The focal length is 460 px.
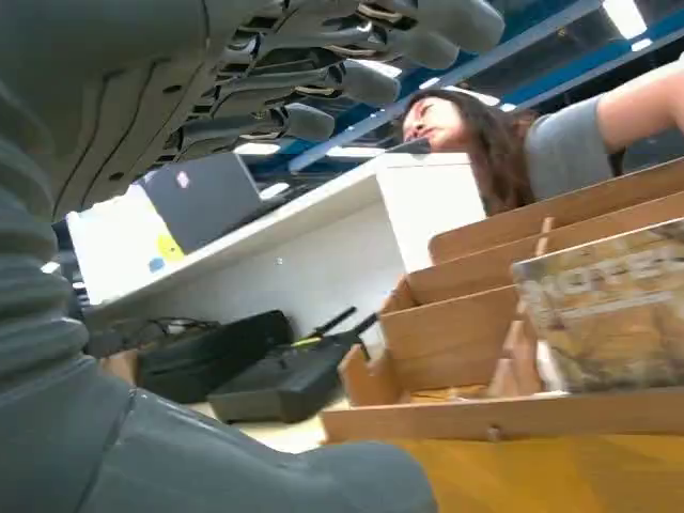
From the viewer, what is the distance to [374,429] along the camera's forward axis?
0.710ft

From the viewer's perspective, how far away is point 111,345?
1.02 m

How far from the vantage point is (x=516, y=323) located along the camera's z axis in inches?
8.27

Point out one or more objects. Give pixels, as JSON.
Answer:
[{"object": "patterned card", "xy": [626, 306]}, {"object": "box", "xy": [593, 413]}]

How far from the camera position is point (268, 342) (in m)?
0.84
